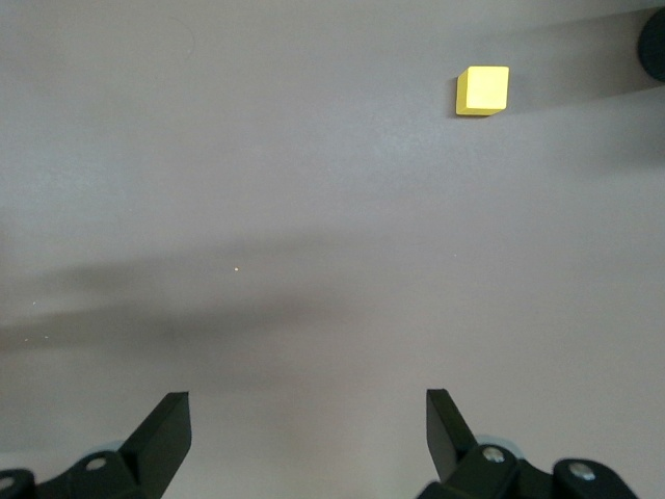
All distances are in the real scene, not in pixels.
The straight-line distance between the spot at pixel column 87, row 219 and the spot at pixel column 541, row 243 is 64.9 cm.
In camera coordinates, the spot at pixel column 541, row 243 has a depth of 56.1 cm.
In this image, the depth of the spot at pixel column 349, row 207 is roughly 56.2 cm.
The distance from the camera to the spot at pixel column 448, row 158 is 54.7 cm.
In camera coordinates, the spot at pixel column 110, row 164 has a depth of 56.2 cm.
